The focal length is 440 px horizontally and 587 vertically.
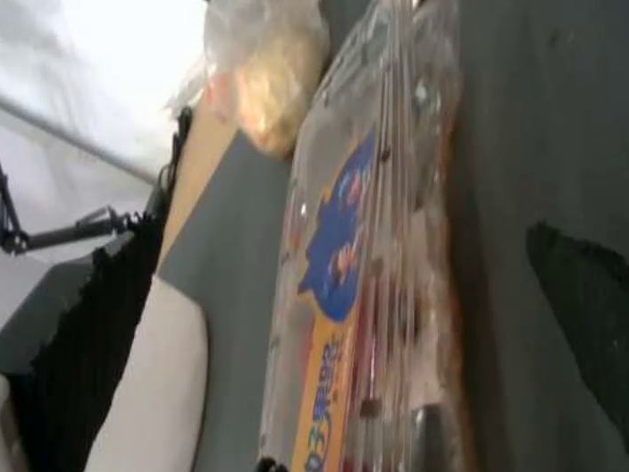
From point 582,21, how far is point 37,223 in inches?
46.47

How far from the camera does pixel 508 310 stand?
14.5 cm

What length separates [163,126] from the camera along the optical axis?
3.010ft

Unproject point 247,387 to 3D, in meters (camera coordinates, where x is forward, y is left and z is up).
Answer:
(0.309, 0.048, -0.081)

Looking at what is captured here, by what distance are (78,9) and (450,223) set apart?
0.79 meters

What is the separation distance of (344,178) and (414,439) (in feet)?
0.32

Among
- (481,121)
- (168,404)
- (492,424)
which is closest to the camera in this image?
(492,424)

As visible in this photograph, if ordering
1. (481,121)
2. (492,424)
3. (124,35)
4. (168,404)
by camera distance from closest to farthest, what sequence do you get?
(492,424), (481,121), (168,404), (124,35)

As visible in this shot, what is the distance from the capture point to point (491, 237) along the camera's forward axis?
157mm

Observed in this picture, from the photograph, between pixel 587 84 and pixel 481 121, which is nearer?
pixel 587 84

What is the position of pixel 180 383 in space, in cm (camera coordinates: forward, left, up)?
(36.1, 11.3, -9.3)

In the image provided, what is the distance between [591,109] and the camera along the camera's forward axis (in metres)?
0.14

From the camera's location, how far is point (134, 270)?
4.38 inches

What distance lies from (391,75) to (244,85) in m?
0.13

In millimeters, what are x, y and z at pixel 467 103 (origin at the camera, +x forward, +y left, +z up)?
(182, -64, 42)

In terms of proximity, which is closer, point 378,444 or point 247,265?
point 378,444

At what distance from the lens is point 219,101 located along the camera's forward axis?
1.034 feet

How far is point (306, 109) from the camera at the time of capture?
314mm

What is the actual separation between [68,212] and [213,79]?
883 millimetres

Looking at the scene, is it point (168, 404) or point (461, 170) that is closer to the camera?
point (461, 170)

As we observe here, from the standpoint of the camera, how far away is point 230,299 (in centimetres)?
38.9

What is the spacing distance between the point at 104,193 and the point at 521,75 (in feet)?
3.34

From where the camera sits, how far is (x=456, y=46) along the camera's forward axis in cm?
19.8
